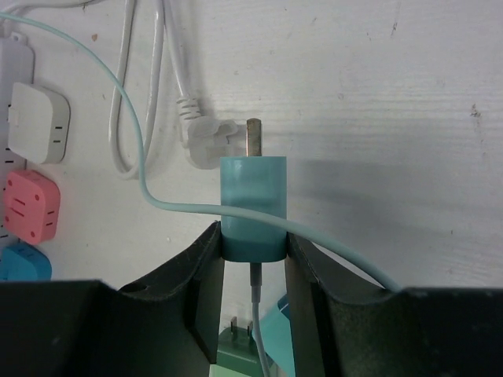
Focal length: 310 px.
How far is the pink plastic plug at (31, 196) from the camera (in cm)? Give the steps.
True size ≈ 6.9 cm
Edge pixels: (25, 241), (35, 171)
Apparent size = √((35 - 25)² + (241 - 171)²) = 71 px
Depth = focal length · true size / apparent size = 310 · 6.9 / 71 = 30.1 cm
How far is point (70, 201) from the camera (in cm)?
29.0
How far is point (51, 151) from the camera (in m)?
0.271
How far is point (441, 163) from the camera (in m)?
0.156
